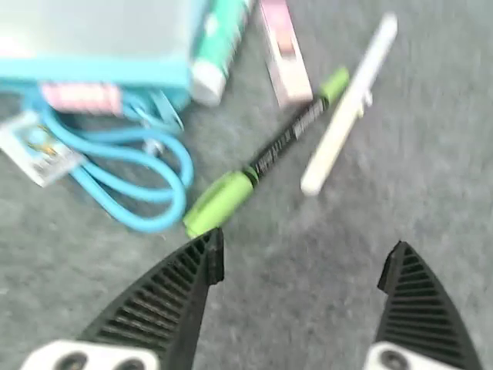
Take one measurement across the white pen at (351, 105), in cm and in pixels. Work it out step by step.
Physical span: about 1.6 cm
Edges: (341, 99), (362, 111)
Apparent span = sqrt((362 - 341)^2 + (111 - 99)^2) = 24 px
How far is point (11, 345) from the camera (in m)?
0.142
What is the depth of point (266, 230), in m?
0.186
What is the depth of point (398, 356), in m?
0.073
